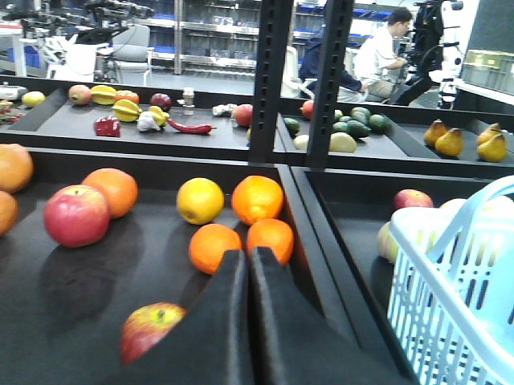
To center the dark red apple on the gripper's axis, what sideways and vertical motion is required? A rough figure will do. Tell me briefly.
Go 3 in to the left and 8 in down.
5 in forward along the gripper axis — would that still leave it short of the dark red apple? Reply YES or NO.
YES
